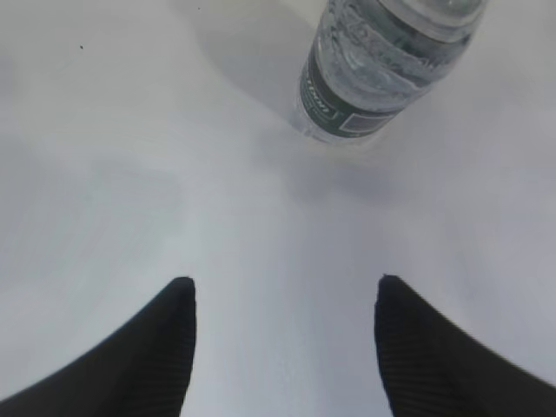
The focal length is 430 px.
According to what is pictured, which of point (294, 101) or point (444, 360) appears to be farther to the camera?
point (294, 101)

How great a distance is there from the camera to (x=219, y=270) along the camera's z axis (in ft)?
0.85

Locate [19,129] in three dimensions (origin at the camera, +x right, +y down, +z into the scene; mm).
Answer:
(-155, -39, 258)

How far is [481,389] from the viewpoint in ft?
0.22

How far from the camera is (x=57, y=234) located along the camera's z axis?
0.25 metres

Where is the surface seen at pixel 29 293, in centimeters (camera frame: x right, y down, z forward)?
(-14.4, 5.7, 24.9)

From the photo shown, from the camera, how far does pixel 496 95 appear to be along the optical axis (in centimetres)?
28.4

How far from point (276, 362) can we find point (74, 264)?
0.13 metres

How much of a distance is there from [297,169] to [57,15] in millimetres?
176

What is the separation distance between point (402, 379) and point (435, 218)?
0.19 metres

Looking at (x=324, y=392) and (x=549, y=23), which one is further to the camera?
(x=549, y=23)

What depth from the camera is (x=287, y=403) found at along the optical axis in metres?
0.25

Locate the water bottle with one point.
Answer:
(382, 69)

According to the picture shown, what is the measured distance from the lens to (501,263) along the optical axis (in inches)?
10.76

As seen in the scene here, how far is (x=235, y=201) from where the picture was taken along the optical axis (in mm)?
264

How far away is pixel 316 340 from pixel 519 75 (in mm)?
218

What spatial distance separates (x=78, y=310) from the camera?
250mm

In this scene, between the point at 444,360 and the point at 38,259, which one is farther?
the point at 38,259
